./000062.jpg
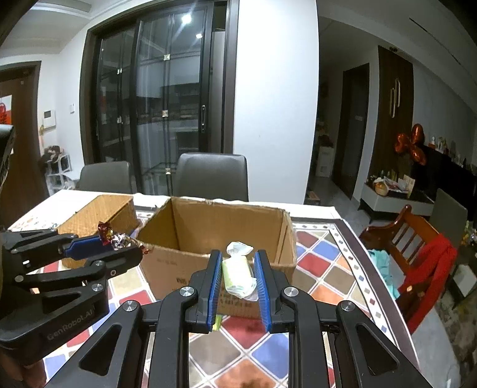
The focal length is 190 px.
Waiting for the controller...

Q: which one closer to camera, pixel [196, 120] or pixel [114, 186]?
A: pixel [114, 186]
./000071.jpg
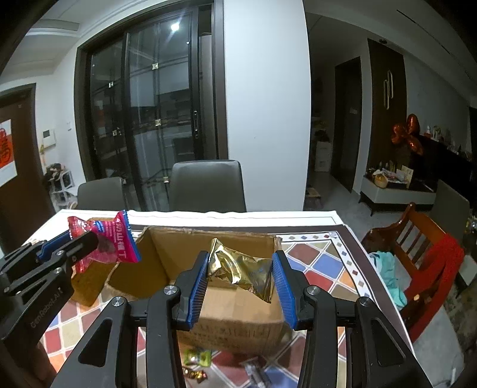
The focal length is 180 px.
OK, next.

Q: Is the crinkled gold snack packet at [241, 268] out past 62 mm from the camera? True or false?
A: True
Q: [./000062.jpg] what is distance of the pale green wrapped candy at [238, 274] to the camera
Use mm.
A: 111
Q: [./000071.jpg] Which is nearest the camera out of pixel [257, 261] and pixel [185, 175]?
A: pixel [257, 261]
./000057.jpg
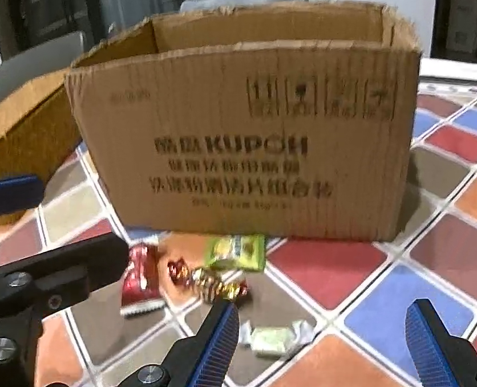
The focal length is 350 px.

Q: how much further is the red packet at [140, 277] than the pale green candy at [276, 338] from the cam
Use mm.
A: 47
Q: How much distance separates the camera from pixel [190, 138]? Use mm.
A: 226
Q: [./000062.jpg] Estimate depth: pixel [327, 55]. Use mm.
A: 2545
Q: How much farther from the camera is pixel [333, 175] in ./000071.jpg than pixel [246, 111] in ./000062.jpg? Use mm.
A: 1871
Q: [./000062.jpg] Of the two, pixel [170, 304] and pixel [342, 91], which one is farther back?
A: pixel [342, 91]
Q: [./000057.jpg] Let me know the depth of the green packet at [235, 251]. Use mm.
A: 254
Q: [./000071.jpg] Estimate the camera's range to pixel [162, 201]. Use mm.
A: 1692
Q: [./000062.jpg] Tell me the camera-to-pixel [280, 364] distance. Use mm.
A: 202
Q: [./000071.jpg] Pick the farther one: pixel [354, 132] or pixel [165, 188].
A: pixel [354, 132]
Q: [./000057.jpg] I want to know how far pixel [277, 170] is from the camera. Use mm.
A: 225
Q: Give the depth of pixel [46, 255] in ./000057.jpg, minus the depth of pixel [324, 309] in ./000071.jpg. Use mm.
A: 39
